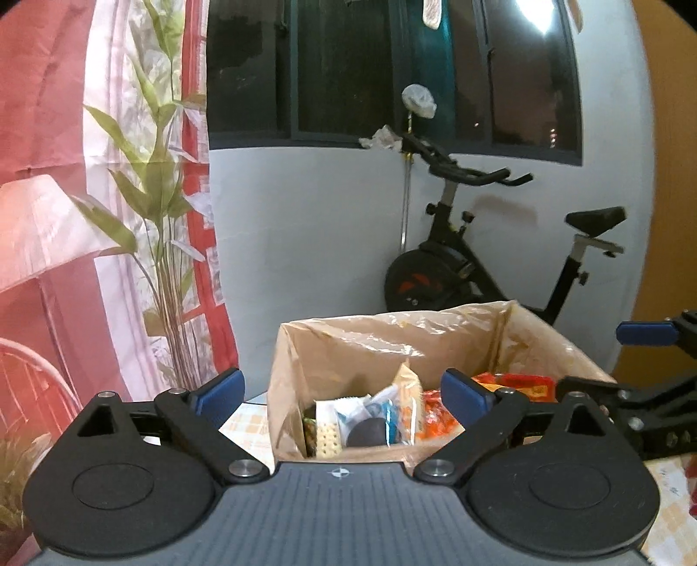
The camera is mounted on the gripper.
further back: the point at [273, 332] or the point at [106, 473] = point at [273, 332]
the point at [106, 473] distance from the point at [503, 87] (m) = 1.79
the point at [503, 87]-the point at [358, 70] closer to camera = point at [503, 87]
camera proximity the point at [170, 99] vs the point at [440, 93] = point at [170, 99]
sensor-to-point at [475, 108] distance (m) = 1.38
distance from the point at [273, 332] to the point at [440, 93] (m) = 1.54
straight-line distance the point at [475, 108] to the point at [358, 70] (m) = 0.64
